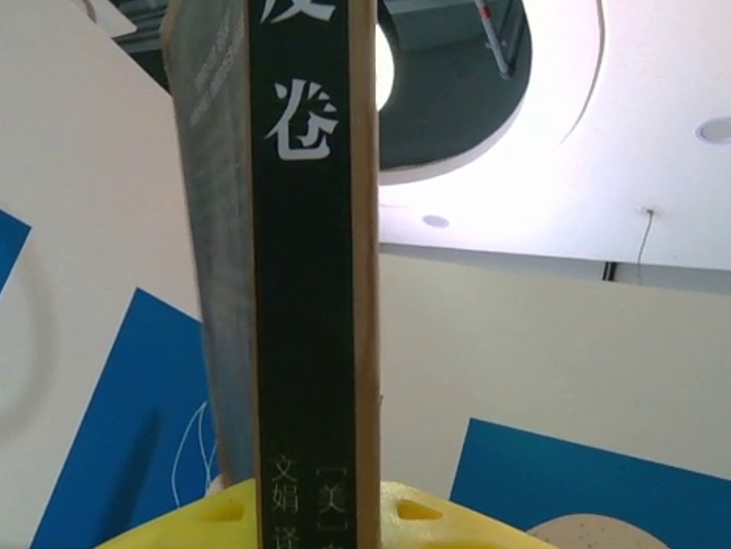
Operator: Distance of the book near (306, 225) from the lens?
Robot: 6 cm
Operator: Depth-wise, point (544, 384) or point (561, 162): which comes first?
Robot: Point (544, 384)
Operator: Is it point (599, 89) or point (309, 481) that's closer to the camera?
Robot: Point (309, 481)
Operator: Give the 3D distance separating the book near (306, 225) and point (544, 384).
Robot: 67 cm
Operator: how far point (315, 63) from point (599, 89)
Robot: 225 cm
Operator: camera to point (635, 119) distance pls
Robot: 217 cm
Operator: Point (315, 63) or point (13, 272), which one's closer?
Robot: Point (315, 63)
